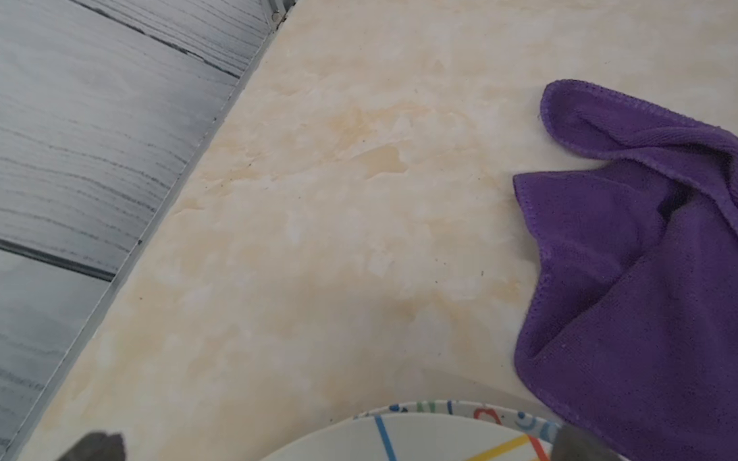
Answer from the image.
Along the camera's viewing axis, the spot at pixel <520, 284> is 25.1 cm out.
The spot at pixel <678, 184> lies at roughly 25.3 cm from the camera.
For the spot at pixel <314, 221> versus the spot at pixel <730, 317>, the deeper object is the spot at pixel <314, 221>.
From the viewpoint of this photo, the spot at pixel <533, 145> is 29.7 cm away.
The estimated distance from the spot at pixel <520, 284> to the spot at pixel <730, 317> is 8.3 cm.
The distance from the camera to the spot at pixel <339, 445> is 21.8 cm.
